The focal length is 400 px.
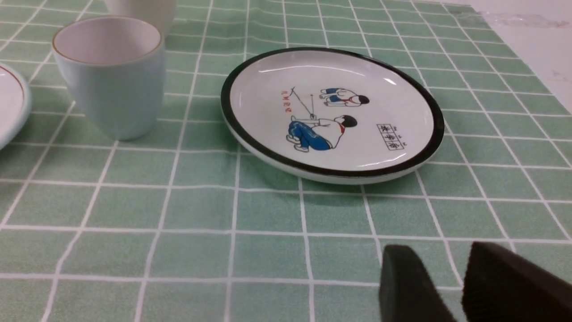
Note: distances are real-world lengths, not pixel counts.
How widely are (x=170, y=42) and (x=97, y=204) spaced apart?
23.6 centimetres

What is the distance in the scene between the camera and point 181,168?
0.309m

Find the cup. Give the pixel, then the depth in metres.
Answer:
[112, 76], 0.271 metres

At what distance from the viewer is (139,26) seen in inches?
12.32

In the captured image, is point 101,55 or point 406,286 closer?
point 406,286

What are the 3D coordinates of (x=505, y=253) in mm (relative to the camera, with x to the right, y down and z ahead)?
(51, 21, 99)

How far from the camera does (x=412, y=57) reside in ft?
1.570

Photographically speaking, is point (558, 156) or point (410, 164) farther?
point (558, 156)

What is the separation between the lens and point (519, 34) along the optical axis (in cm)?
56.2

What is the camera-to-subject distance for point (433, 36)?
1.733ft

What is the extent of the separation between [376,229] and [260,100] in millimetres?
163

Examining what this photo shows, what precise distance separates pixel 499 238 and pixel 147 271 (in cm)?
24.1

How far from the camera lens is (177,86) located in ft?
1.271

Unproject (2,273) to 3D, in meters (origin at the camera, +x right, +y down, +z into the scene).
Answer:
(-0.168, 0.060, 0.233)

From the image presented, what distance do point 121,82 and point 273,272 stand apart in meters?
0.164

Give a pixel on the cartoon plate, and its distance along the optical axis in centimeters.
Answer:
(330,112), 37.4 centimeters

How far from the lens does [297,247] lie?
0.268 metres

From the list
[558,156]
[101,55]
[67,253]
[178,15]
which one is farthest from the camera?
[178,15]

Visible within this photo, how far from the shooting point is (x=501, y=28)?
1.868 feet
